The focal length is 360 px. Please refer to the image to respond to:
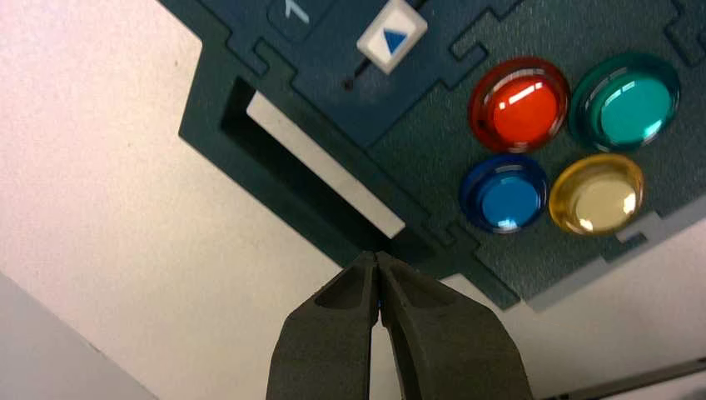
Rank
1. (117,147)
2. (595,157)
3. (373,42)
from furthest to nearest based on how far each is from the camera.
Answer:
(117,147) → (595,157) → (373,42)

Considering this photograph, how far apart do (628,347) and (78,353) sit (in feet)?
1.554

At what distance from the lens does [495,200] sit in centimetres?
13.1

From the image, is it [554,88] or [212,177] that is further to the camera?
[212,177]

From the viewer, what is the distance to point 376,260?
127 mm

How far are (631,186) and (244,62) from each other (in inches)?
5.61

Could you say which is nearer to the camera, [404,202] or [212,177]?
[404,202]

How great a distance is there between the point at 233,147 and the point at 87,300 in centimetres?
27.5

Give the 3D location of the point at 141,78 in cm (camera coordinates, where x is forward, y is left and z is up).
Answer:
(22.2, 13.1, 7.7)

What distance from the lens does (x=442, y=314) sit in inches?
3.26

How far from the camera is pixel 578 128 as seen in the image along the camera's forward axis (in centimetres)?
12.3

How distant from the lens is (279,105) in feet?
0.429

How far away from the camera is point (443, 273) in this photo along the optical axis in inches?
6.22

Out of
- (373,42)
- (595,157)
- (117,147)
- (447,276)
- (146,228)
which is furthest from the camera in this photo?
(146,228)

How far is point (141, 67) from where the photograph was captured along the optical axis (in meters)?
0.219

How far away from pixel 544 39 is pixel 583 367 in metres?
0.289

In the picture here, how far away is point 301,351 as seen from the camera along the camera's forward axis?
0.071 meters

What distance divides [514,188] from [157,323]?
1.047 feet

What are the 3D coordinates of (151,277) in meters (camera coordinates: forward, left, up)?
(0.295, 0.166, -0.061)

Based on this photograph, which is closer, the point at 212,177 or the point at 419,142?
the point at 419,142

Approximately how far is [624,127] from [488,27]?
54 millimetres

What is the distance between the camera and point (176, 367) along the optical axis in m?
0.344

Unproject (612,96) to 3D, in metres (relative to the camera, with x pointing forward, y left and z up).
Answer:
(0.112, -0.081, 0.033)
